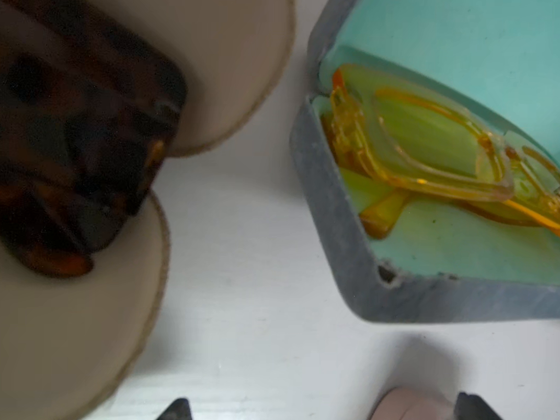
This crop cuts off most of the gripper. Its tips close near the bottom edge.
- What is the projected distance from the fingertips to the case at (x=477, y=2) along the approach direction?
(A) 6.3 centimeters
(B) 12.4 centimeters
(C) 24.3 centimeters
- A
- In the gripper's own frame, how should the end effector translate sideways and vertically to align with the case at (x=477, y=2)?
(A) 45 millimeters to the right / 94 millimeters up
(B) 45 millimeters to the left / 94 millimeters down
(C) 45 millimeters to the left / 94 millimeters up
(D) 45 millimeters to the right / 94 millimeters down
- A
